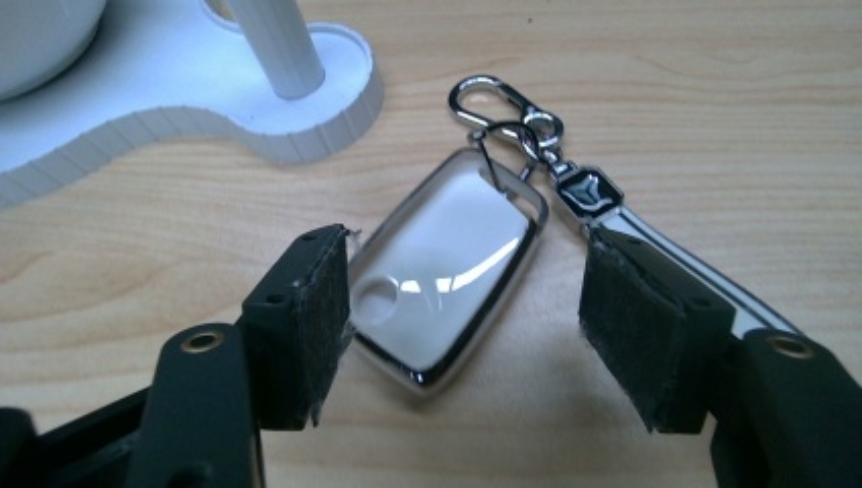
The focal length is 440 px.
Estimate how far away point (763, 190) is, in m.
0.132
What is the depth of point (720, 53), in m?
0.159
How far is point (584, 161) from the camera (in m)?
0.146
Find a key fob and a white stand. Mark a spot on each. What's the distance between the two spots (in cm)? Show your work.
Key fob: pixel (448, 269), depth ≈ 11.9 cm
White stand: pixel (305, 112), depth ≈ 15.5 cm
Gap in the image plane ≈ 7.2 cm
Depth gap = 15.5 - 11.9 = 3.6 cm
Distance = √(gap in the image plane² + depth gap²) = √(7.2² + 3.6²) = 8.0 cm
